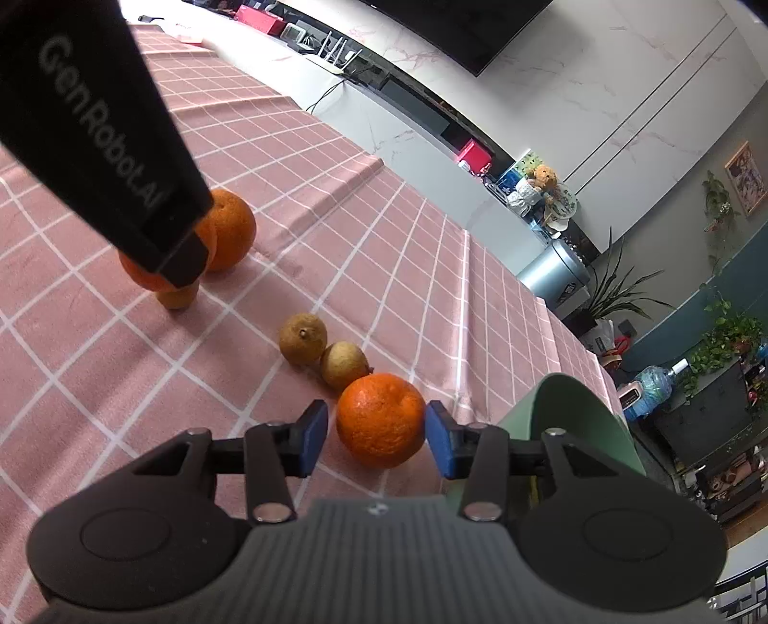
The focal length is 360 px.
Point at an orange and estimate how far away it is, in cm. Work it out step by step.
Location: (379, 414)
Edges: (379, 468), (382, 373)
Apparent span = √((382 - 379)² + (468 - 373)²) = 95 px
True span ≈ 3.8 cm
Distance from the camera = focal length · true span / apparent span = 360 · 3.8 / 95 = 14.4 cm
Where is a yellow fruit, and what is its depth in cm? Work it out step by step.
Location: (302, 341)
Edges: (302, 313), (302, 365)
Apparent span = 365 - 313 = 52 px
True span ≈ 2.6 cm
Distance from the camera = focal length · true span / apparent span = 360 · 2.6 / 52 = 18.0 cm
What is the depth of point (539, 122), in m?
1.446
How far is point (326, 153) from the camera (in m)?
0.389
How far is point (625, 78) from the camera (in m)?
1.153
